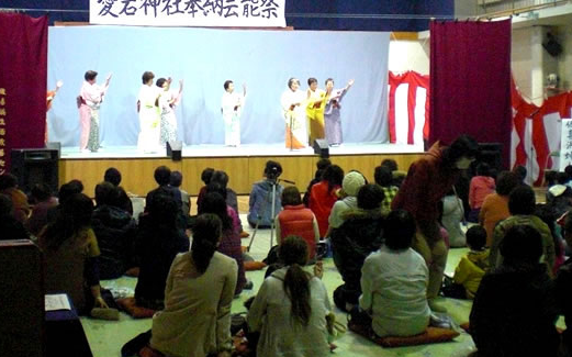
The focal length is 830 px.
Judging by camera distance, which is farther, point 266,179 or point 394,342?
point 266,179

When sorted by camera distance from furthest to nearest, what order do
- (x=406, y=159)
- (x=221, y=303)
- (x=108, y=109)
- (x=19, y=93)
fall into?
(x=108, y=109) > (x=406, y=159) > (x=19, y=93) > (x=221, y=303)

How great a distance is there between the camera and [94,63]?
46.6 ft

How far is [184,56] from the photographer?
1465 cm

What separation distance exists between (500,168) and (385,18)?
550cm

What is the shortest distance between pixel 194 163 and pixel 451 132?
11.8 ft

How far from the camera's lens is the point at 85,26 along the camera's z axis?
1393 cm

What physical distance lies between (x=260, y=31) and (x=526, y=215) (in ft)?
34.9

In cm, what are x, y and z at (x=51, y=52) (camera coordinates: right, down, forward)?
(-404, -217, 1404)

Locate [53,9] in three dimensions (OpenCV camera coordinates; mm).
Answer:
(-3900, -2833, 13662)

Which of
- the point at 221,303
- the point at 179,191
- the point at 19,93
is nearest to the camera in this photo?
the point at 221,303

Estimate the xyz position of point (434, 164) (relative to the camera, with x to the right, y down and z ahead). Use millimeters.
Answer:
(877, -86, 4958)

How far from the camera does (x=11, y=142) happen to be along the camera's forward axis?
9.60 metres

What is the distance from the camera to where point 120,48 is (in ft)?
46.9

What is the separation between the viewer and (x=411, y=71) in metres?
15.1

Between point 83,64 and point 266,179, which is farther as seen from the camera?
point 83,64

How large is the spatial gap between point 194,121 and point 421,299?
1075 cm

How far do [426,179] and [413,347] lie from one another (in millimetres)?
1027

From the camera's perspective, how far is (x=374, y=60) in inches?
627

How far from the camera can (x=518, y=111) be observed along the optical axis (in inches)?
545

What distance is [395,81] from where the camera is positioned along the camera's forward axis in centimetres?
1560

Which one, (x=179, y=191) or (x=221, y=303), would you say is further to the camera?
(x=179, y=191)

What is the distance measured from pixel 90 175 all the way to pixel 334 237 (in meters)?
5.90
